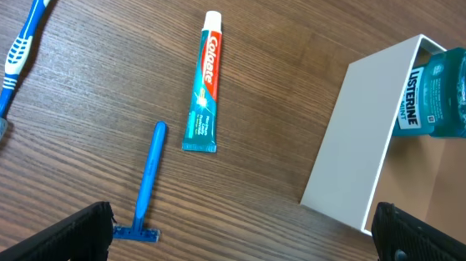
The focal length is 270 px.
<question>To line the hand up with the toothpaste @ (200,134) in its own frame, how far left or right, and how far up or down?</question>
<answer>Shift 4.3 cm left and 6.0 cm down.</answer>
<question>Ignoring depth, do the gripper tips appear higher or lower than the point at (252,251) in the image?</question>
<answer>The gripper tips are higher in the image.</answer>
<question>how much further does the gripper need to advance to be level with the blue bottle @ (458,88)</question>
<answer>12.9 cm along the approach axis.</answer>
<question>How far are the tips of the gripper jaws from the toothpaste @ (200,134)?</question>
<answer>Distance is 18.1 cm.</answer>
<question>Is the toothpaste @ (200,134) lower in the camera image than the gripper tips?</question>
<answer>Nope.</answer>
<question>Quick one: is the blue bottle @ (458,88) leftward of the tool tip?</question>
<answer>nope</answer>
